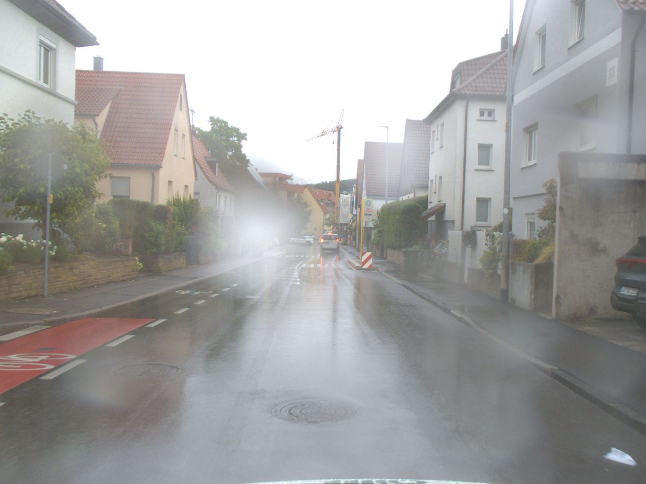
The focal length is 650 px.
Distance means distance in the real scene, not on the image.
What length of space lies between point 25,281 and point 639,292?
1146cm

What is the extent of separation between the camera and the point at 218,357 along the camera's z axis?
8.12m

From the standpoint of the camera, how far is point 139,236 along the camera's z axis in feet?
81.8

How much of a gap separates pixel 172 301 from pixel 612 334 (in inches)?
800

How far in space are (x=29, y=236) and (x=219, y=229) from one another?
20024 millimetres

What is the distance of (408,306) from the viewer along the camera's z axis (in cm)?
3149

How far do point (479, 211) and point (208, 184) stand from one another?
22952 mm

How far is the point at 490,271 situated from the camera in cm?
1575

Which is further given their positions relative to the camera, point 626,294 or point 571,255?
point 571,255

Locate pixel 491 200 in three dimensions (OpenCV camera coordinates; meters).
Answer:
(8.26, -1.94, 31.82)

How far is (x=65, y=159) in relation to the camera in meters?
15.5

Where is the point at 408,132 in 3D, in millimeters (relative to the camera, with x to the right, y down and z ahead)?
(6621, -8080, 49972)

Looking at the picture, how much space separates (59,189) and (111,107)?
1945 cm

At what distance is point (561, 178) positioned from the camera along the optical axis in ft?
37.8

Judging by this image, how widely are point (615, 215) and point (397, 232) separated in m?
23.6

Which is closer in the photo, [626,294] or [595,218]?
[626,294]

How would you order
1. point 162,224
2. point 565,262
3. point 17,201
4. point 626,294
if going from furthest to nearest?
point 162,224 > point 17,201 > point 565,262 > point 626,294

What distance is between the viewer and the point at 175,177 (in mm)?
34936

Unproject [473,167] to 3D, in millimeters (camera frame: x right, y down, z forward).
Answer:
(7365, -3480, 31607)

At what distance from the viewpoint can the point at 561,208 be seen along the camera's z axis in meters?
11.5

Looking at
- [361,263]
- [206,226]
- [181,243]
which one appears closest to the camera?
[181,243]

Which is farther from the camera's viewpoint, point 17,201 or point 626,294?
point 17,201

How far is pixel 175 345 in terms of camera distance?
29.4ft
